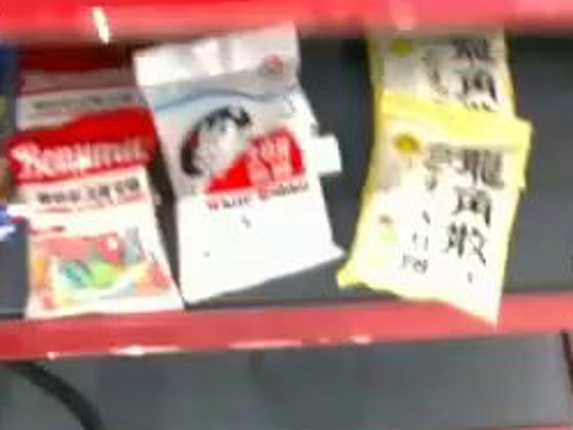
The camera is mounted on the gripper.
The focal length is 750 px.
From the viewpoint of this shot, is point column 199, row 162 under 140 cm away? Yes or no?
yes
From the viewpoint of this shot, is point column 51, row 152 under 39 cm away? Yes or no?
no
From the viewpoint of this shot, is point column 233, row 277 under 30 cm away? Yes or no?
no
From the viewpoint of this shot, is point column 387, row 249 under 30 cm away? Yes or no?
no
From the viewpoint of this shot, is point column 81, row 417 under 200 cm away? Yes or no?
yes
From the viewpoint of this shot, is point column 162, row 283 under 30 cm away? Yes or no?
no
